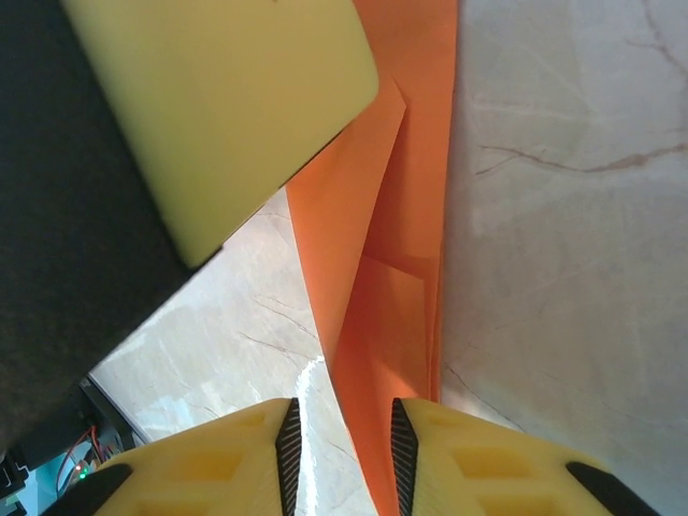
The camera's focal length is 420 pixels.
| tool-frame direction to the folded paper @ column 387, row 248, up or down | up |
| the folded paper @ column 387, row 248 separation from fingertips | 0.039 m |
